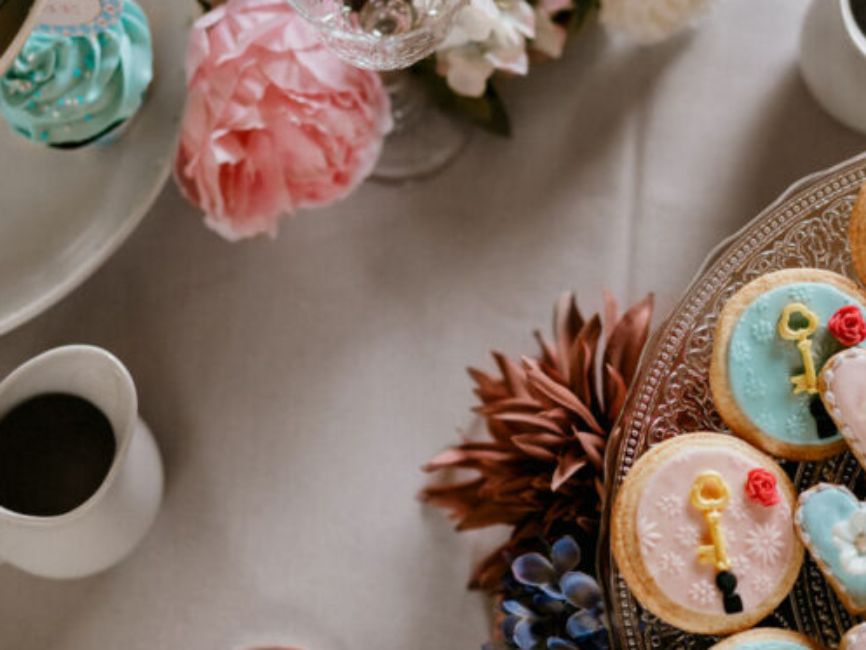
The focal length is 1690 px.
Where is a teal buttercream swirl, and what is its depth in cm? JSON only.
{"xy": [79, 81], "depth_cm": 62.0}
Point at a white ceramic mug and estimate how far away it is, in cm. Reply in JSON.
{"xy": [84, 521], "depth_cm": 61.0}
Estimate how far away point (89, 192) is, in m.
0.65
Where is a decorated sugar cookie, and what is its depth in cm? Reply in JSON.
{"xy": [706, 534], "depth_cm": 55.4}
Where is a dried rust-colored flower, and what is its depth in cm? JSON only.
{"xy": [542, 433], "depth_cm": 60.8}
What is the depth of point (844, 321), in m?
0.56
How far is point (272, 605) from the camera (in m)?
0.67
